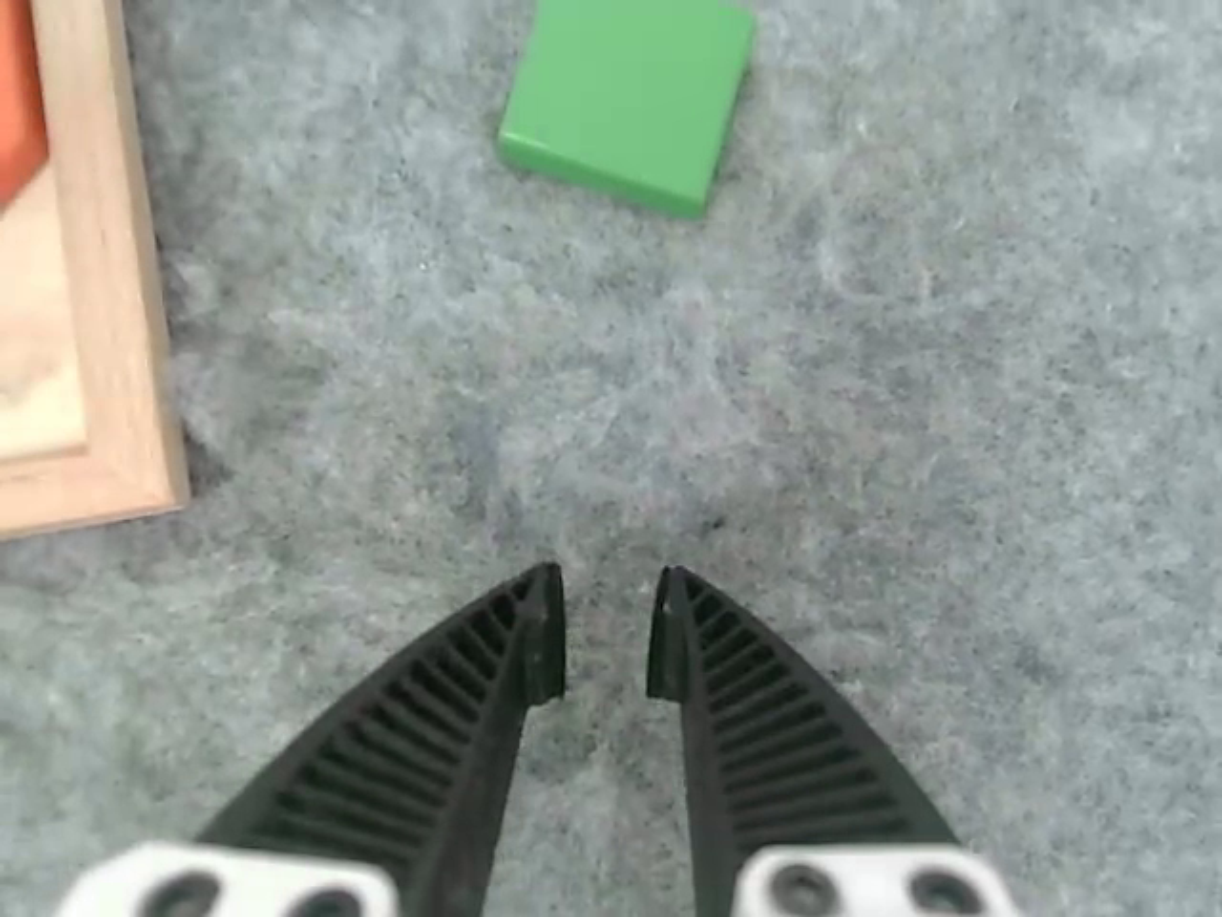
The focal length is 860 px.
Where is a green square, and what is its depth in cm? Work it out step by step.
Position in the image: (631, 86)
Edges: (522, 55), (732, 118)
Apparent span = √((732 - 522)² + (118 - 55)²) = 219 px
Physical span ≈ 3.6 cm
Distance = focal length × physical span / apparent span = 860 × 3.6 / 219 = 14.1 cm
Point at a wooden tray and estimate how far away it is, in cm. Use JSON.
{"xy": [113, 287], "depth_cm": 13.2}
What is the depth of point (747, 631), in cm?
11.5
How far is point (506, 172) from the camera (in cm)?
14.9
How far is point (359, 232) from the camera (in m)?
0.145
